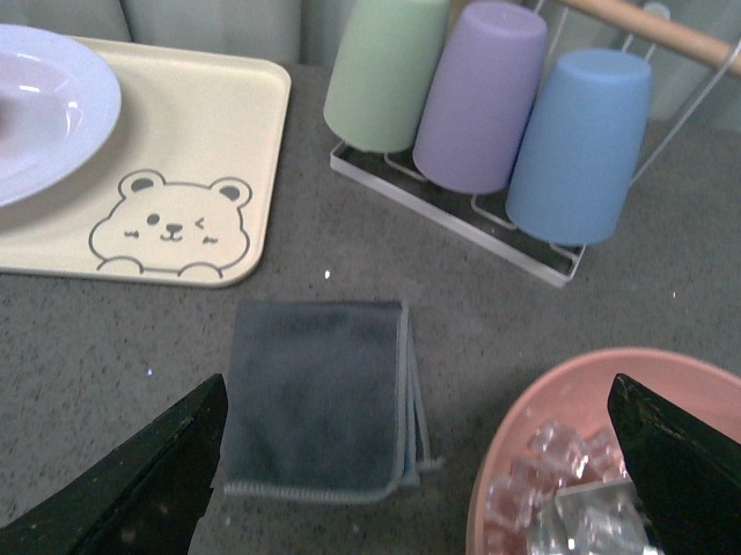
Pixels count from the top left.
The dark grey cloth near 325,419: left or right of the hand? left
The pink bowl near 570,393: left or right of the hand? right
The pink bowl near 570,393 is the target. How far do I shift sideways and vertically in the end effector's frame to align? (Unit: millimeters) right 102 / down 111
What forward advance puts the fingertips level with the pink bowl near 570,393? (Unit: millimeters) 114
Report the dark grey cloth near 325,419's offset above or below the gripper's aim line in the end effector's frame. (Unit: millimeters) down 145
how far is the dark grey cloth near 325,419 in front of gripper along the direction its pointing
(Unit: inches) 5
